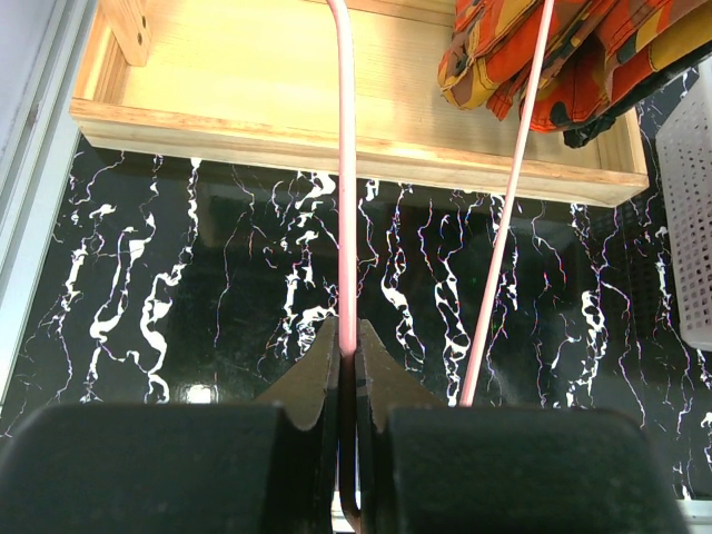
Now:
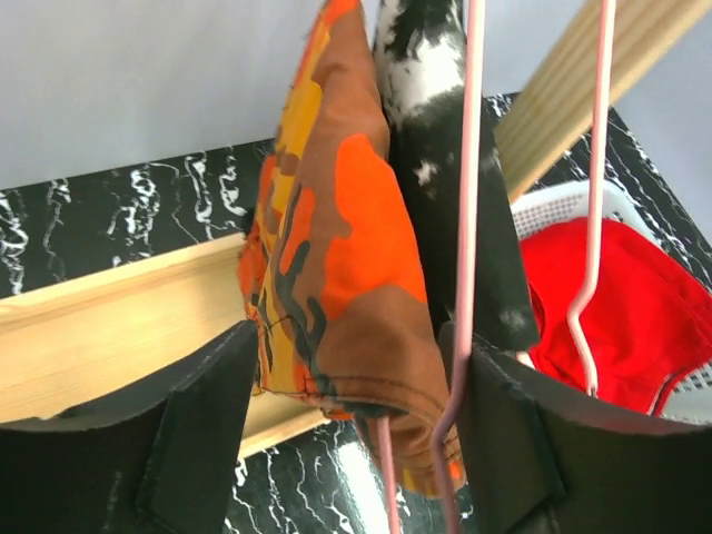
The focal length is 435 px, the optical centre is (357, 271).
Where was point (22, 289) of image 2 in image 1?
out of view
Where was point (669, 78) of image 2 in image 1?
out of view
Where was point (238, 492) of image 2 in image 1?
[364, 204]
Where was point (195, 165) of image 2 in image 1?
out of view
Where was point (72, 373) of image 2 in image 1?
[260, 40]
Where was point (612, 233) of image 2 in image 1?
out of view
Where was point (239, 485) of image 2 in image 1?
[367, 199]
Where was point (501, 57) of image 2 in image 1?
out of view
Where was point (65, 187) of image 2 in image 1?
out of view
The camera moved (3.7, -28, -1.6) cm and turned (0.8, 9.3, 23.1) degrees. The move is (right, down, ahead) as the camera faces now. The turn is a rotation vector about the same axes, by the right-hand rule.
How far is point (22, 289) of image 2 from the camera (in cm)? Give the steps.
In image 1: out of view, so can't triangulate
Estimated depth ≈ 49.0 cm
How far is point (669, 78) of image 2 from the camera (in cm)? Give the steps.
In image 1: out of view, so can't triangulate
Estimated depth ≈ 73.7 cm
